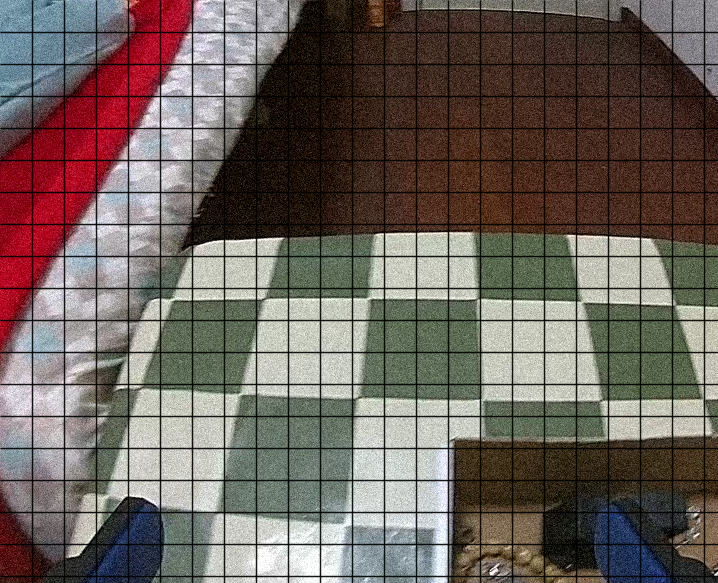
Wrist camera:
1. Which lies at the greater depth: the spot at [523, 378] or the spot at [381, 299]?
the spot at [381, 299]
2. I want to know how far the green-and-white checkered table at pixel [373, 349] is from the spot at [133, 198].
approximately 11.7 inches
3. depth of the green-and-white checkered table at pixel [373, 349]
approximately 13.3 inches
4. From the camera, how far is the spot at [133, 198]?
approximately 18.8 inches
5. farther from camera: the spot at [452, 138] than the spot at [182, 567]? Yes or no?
yes
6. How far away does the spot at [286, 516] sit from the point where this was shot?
approximately 10.6 inches
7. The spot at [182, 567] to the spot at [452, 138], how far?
approximately 47.8 inches
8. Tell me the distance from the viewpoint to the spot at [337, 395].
approximately 12.6 inches
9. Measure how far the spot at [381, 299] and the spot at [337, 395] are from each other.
approximately 3.1 inches
